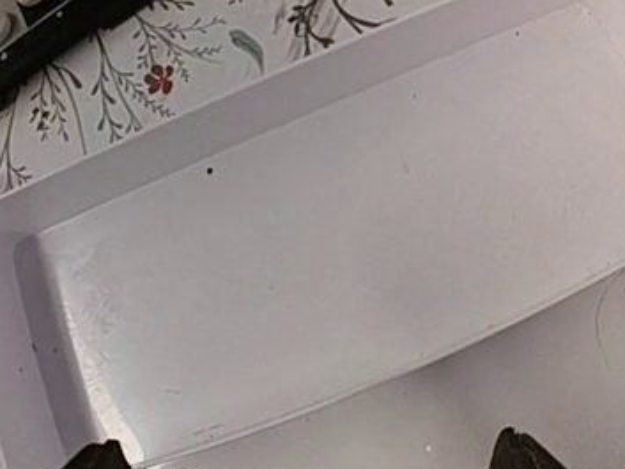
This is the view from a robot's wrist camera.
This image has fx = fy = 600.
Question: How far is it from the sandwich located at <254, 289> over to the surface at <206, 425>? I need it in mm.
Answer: This image doesn't seem to have a sandwich in it.

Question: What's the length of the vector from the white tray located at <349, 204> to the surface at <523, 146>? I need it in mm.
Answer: About 66 mm, straight-line.

